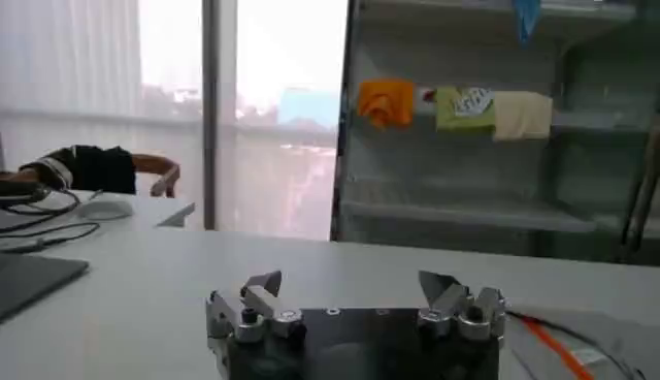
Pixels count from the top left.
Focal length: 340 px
**What's the range from the camera to the spot at pixel <251, 111>? Answer in metres.**
The spot at pixel <251, 111> sits about 1.77 meters away.

**What depth does the camera see the spot at pixel <430, 203> at? Answer in metres.**
It's about 1.26 meters away.

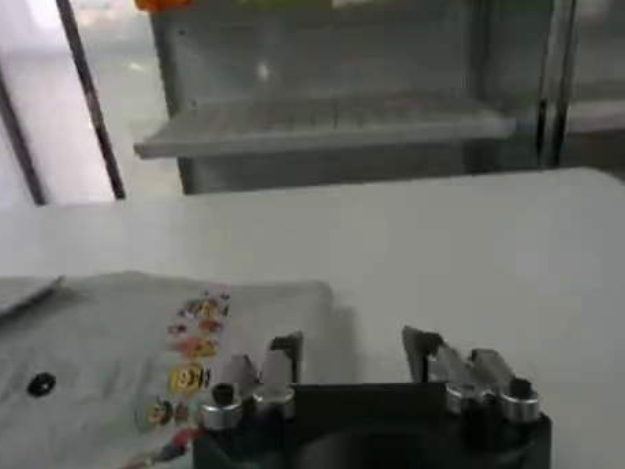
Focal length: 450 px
**What's the range from the camera to the spot at pixel <163, 43>? Answer in metres.**
The spot at pixel <163, 43> sits about 1.38 meters away.

**What depth does the camera see the spot at pixel <168, 43> at? Answer in metres.**
It's about 1.38 meters away.

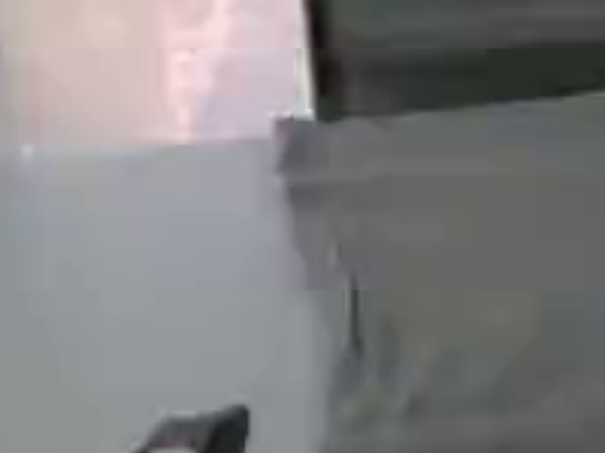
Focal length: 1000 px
**What's the range from the camera to the spot at pixel <77, 43>? Answer in metres.**
The spot at pixel <77, 43> sits about 1.79 meters away.

**What depth does the camera see the spot at pixel <506, 95> at? Answer in metres.**
It's about 1.54 meters away.

